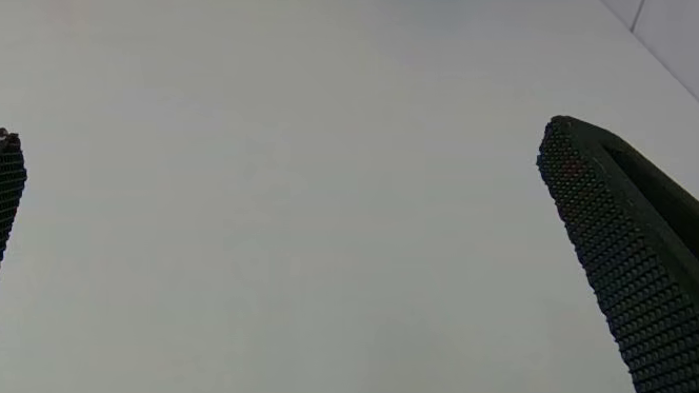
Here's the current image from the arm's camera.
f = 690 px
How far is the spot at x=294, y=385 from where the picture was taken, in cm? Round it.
The spot at x=294, y=385 appears at a camera distance of 25 centimetres.
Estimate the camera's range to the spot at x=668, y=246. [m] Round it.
The camera sees the spot at x=668, y=246 at a depth of 0.10 metres.
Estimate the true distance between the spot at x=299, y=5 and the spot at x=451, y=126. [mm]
Going straight from the spot at x=299, y=5 to the spot at x=451, y=126 covers 164 millimetres.
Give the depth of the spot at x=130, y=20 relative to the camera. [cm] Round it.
The camera sees the spot at x=130, y=20 at a depth of 45 centimetres.
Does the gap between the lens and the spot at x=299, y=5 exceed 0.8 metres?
No
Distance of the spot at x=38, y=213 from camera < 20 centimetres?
No
